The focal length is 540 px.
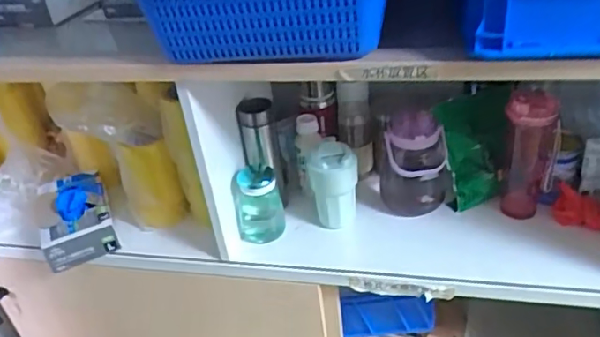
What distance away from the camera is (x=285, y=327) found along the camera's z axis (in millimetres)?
1098

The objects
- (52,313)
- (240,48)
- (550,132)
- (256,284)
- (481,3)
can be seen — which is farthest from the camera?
(52,313)

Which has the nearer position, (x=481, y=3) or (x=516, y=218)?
(x=481, y=3)

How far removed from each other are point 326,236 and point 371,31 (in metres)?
0.436

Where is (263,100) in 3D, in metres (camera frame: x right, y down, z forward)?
(-0.063, -0.118, 0.934)

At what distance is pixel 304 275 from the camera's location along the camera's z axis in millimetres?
914

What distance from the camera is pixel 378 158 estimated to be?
1062 mm

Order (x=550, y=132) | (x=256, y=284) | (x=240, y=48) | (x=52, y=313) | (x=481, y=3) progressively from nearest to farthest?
(x=481, y=3)
(x=240, y=48)
(x=550, y=132)
(x=256, y=284)
(x=52, y=313)

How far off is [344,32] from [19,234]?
76.9 centimetres

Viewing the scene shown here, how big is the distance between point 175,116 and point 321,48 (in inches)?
13.54

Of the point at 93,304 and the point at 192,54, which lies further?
the point at 93,304

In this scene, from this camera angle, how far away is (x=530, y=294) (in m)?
0.840

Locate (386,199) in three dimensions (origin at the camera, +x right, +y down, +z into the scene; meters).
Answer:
(0.169, 0.061, 1.057)

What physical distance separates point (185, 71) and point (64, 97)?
0.257 m

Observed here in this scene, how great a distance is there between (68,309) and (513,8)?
1.020 meters

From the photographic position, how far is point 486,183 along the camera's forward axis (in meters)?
0.982

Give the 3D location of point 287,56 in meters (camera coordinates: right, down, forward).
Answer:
(-0.016, -0.141, 0.678)

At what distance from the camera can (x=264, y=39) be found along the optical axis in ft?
2.167

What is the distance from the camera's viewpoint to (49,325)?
1174mm

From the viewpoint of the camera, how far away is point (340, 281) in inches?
35.39

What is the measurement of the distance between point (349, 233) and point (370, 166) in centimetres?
16.4

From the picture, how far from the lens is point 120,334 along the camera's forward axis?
3.871ft

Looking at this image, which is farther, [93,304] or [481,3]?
[93,304]
